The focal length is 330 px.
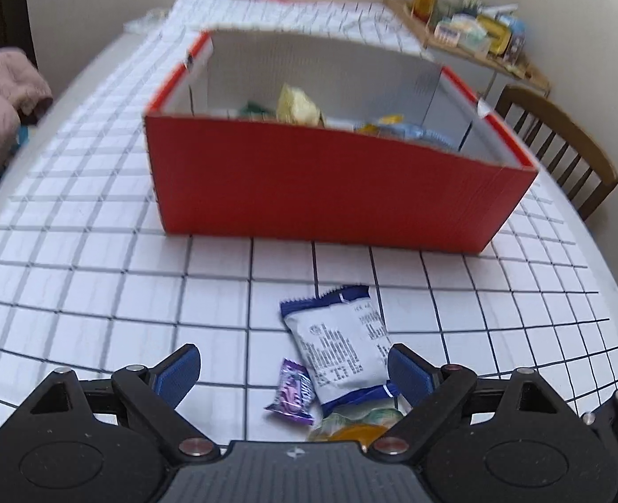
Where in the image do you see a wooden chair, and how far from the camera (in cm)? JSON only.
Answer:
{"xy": [564, 150], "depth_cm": 75.9}

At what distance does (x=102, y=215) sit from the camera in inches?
9.58

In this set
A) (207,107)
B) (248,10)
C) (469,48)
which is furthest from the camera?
(469,48)

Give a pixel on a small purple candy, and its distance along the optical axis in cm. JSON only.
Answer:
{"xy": [294, 391], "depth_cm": 17.8}

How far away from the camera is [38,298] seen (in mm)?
185

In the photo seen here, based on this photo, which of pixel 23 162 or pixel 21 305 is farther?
pixel 23 162

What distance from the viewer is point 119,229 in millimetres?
237

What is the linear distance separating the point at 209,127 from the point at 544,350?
0.315 m

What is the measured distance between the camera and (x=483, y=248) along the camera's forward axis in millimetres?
279

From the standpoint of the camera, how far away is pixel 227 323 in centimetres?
20.8

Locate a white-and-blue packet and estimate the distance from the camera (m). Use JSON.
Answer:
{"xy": [338, 346], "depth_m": 0.194}

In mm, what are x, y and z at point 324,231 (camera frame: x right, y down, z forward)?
(12, -15, 251)

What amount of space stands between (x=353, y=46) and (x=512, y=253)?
280mm

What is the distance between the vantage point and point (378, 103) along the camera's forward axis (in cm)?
37.3

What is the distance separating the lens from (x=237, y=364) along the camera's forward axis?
0.629 ft

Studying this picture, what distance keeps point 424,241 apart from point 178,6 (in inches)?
34.04

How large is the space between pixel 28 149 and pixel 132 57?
0.296m

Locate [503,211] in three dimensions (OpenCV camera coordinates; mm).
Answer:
(157, -34, 235)

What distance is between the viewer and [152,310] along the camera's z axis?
20.2cm

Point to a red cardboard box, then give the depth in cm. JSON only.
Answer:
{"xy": [334, 191], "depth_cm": 21.4}

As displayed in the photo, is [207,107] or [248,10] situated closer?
[207,107]
